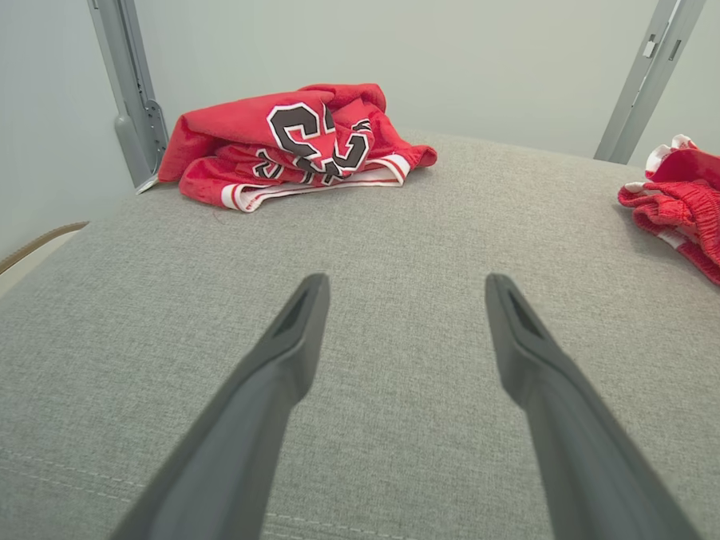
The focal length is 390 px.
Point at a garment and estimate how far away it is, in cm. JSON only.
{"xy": [304, 140], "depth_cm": 32.5}
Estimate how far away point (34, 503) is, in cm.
18.8
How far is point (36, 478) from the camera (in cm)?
18.8
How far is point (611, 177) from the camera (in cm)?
45.2
